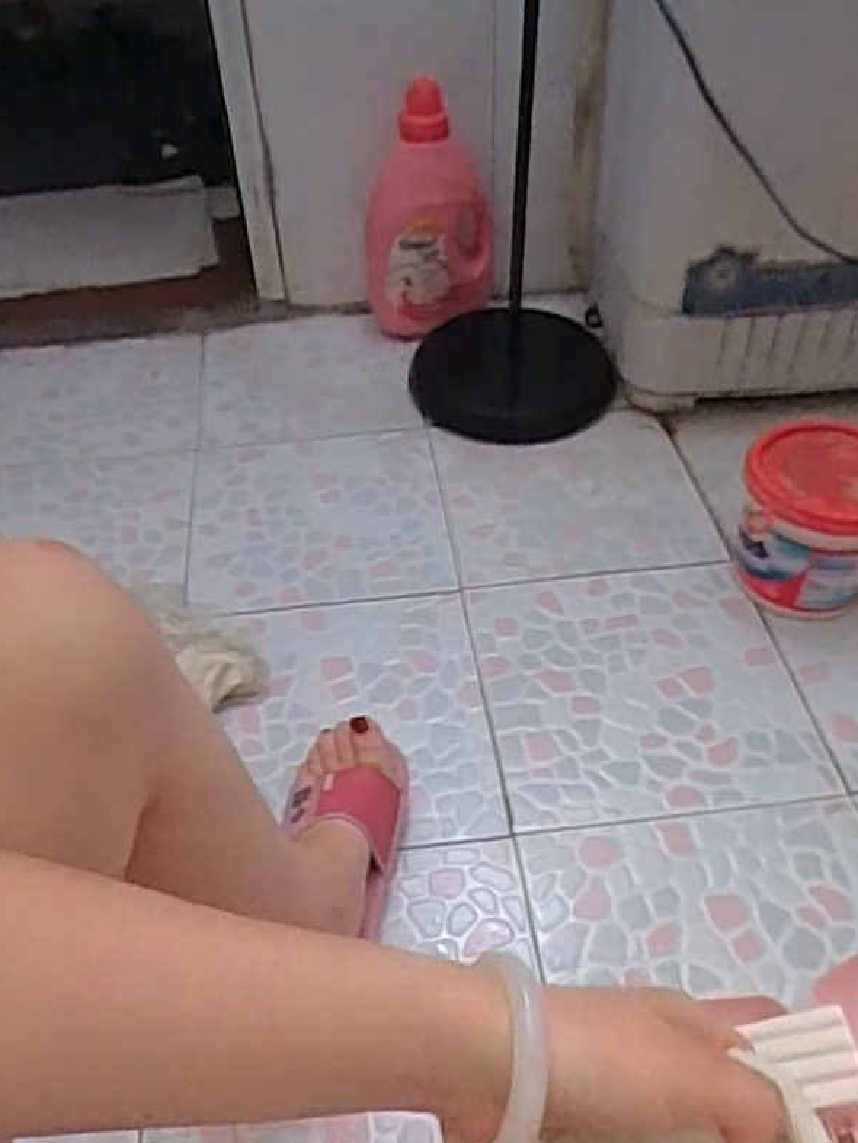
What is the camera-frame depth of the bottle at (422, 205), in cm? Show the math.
Edges: (424, 74), (424, 336)
Real size across the line of sight ≈ 32.6 cm
Apparent size = 336 - 74 = 262 px
Focal length ≈ 980 px
Depth = focal length · real size / apparent size = 980 · 32.6 / 262 = 121.9 cm
